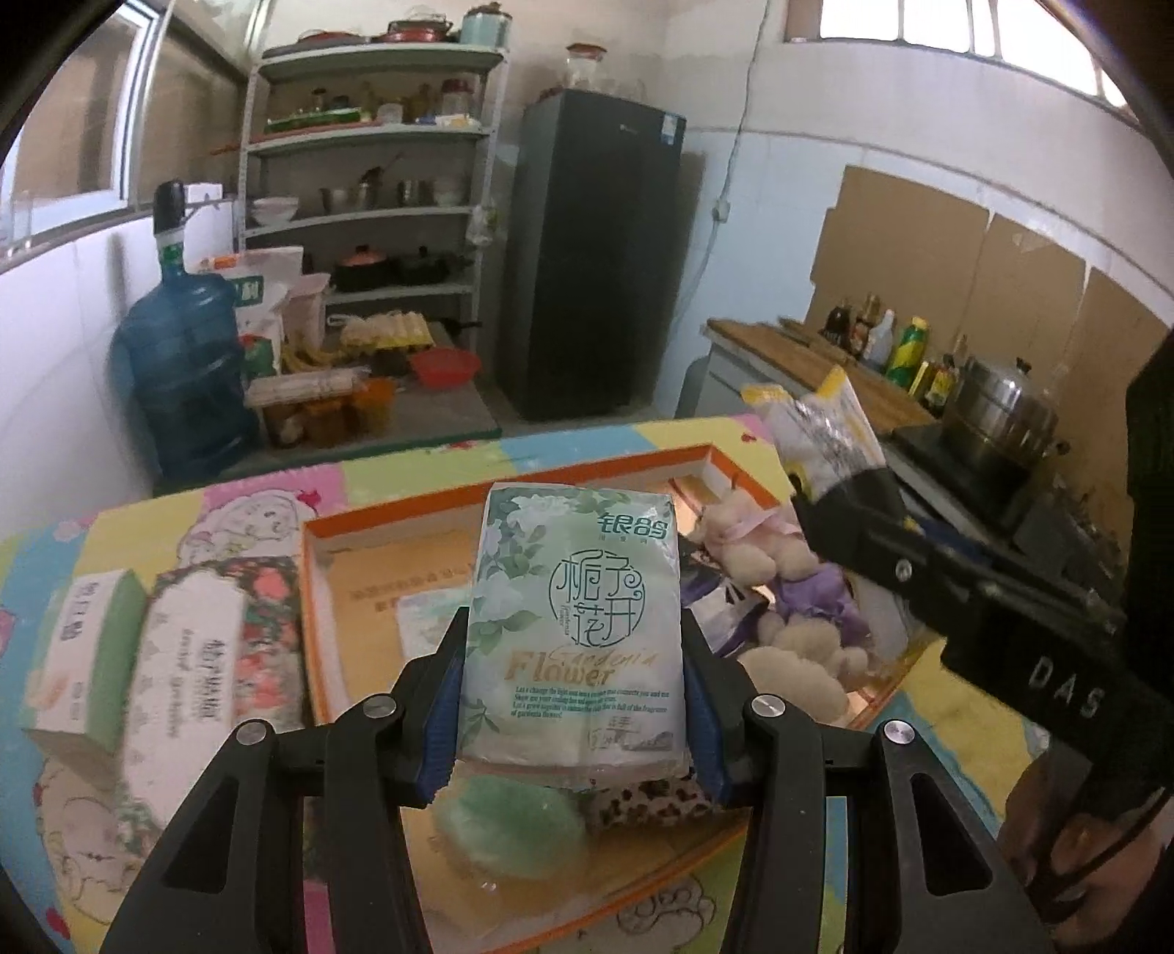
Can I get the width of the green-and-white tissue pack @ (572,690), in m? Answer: 0.047 m
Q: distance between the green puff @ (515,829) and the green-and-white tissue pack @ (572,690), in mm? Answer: 74 mm
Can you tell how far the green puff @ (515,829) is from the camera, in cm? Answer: 11.8 cm
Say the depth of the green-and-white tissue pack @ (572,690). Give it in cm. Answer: 9.0 cm
